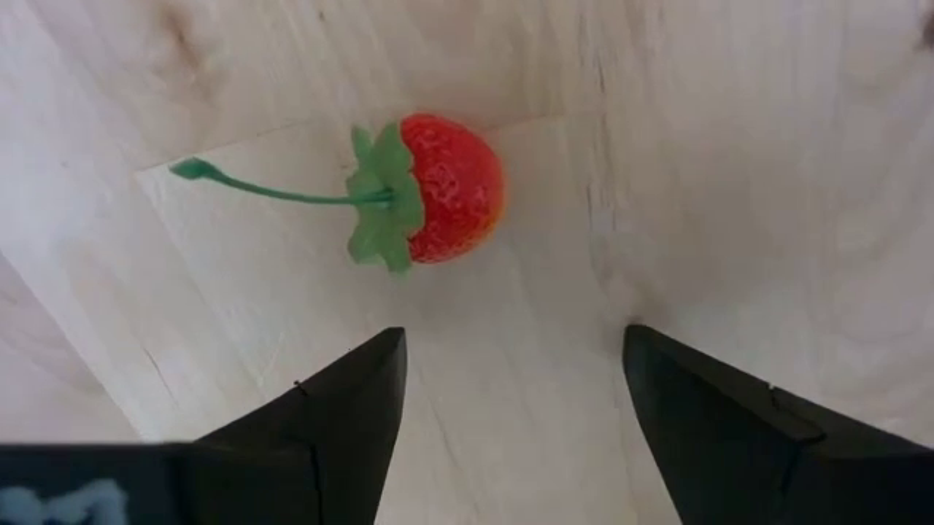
Sliding the camera sideways to get the green stem at (193, 168) out of the shot quickest, which way should it move, right or left?
Answer:
right
Looking at a see-through print of this image from behind, is the strawberry at (426, 187) to the right or left of the green stem at (193, 168)?
Answer:
left
